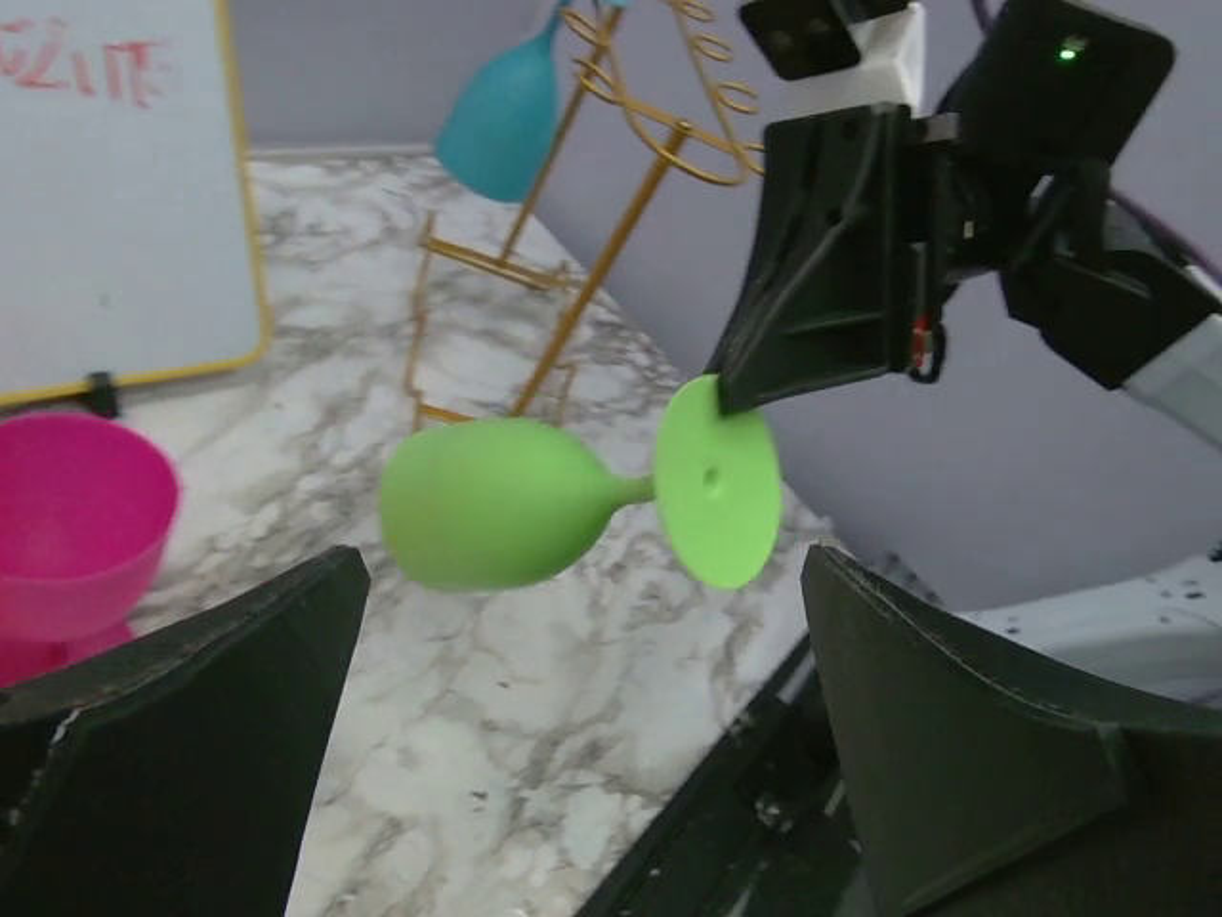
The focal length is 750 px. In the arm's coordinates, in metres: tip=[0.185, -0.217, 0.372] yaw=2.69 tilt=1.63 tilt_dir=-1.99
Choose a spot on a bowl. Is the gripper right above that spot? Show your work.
Bowl: pixel (86, 486)
Where the gripper would land: below the picture
Error right in the picture ≈ -0.142 m
Error up in the picture ≈ 0.141 m
Picture right, in the arm's axes = (cos(yaw), sin(yaw)) = (cos(2.69), sin(2.69)) = (-0.900, 0.436)
Picture up, in the arm's axes = (-sin(yaw), cos(yaw)) = (-0.436, -0.900)
Move = error right × picture right + error up × picture up = -0.142 × (-0.900, 0.436) + 0.141 × (-0.436, -0.900) = (0.066, -0.189) m
Target = tip + move = (0.185, -0.217) + (0.066, -0.189) = (0.251, -0.406) m
Distance to move = √(0.066² + (-0.189)²) = 0.200 m
Lined up (within 0.02 m)? 0.200 ≥ 0.02, so no
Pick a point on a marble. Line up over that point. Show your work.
Marble: pixel (520, 726)
Where the gripper would land: below the picture
Error right in the picture ≈ 0.135 m
Error up in the picture ≈ 0.142 m
Picture right, in the arm's axes = (cos(yaw), sin(yaw)) = (cos(2.69), sin(2.69)) = (-0.900, 0.436)
Picture up, in the arm's axes = (-sin(yaw), cos(yaw)) = (-0.436, -0.900)
Move = error right × picture right + error up × picture up = 0.135 × (-0.900, 0.436) + 0.142 × (-0.436, -0.900) = (-0.183, -0.069) m
Target = tip + move = (0.185, -0.217) + (-0.183, -0.069) = (0.002, -0.286) m
Distance to move = √((-0.183)² + (-0.069)²) = 0.196 m
Lined up before the move (within 0.02 m)? 0.196 ≥ 0.02, so no
